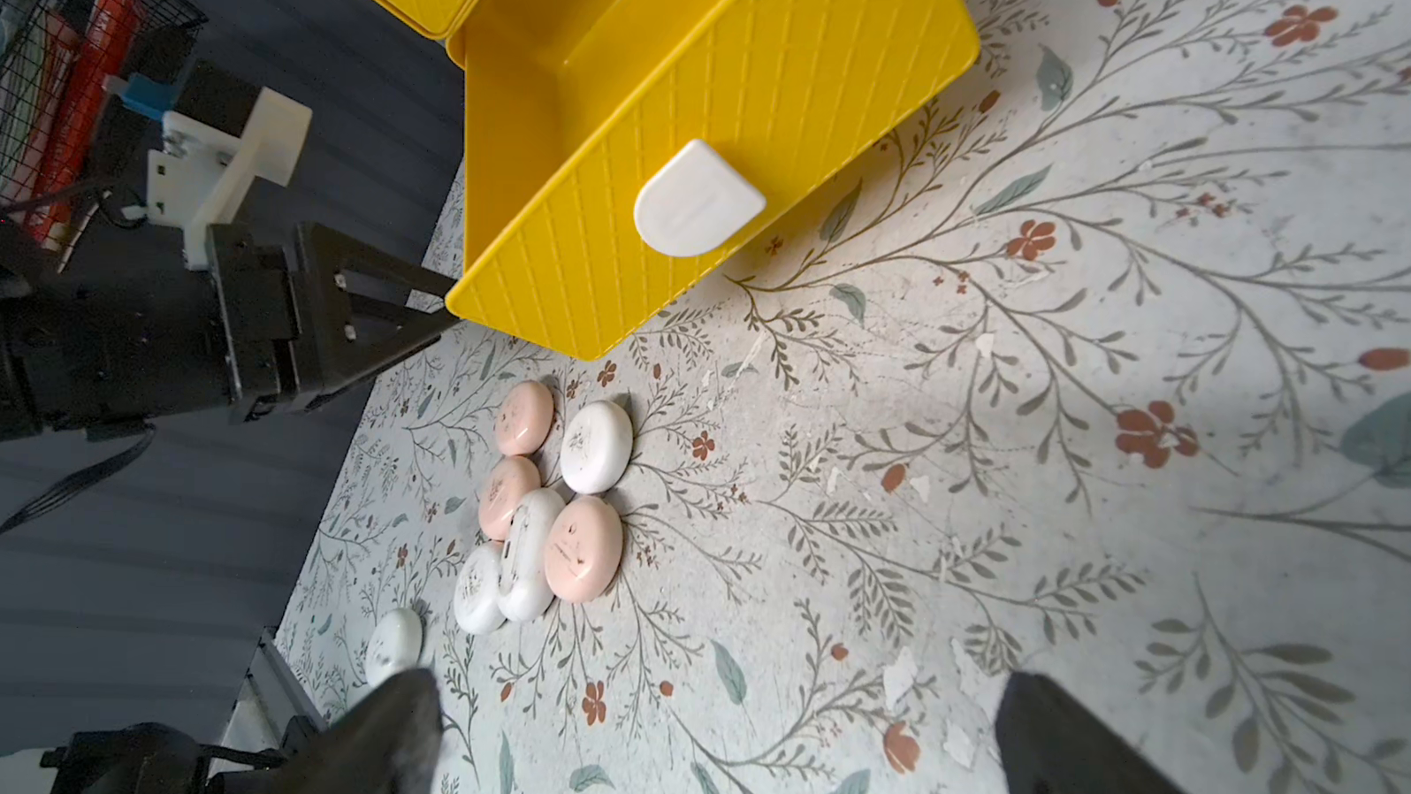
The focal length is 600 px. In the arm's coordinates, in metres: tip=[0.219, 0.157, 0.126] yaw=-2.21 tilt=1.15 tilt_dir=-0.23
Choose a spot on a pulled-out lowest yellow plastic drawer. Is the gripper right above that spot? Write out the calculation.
Pulled-out lowest yellow plastic drawer: pixel (711, 34)
Spot straight below the gripper: (1000, 722)
Gap right in the image ≈ 0.005 m (measured in the arm's xy plane; from this camera angle, the point appears left of the landing spot)
Gap up in the image ≈ 0.144 m
Image right, in the arm's axes = (cos(yaw), sin(yaw)) = (cos(-2.21), sin(-2.21)) = (-0.597, -0.803)
Image up, in the arm's axes = (-sin(yaw), cos(yaw)) = (0.803, -0.597)
Move = gap right × image right + gap up × image up = 0.005 × (-0.597, -0.803) + 0.144 × (0.803, -0.597) = (0.113, -0.090) m
Goal = tip + move = (0.219, 0.157) + (0.113, -0.090) = (0.332, 0.067) m
Length of the move = √(0.113² + (-0.090)²) = 0.144 m
Lined up (within 0.02 m)? 0.144 ≥ 0.02, so no
